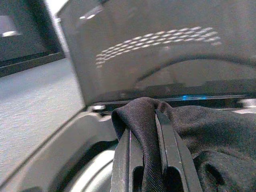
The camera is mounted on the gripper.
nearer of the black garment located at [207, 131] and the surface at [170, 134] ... The surface at [170, 134].
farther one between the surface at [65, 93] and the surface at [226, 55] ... The surface at [65, 93].
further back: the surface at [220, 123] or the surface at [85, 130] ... The surface at [85, 130].
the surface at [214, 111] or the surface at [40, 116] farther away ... The surface at [40, 116].
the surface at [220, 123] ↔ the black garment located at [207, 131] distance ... 1.0 cm.
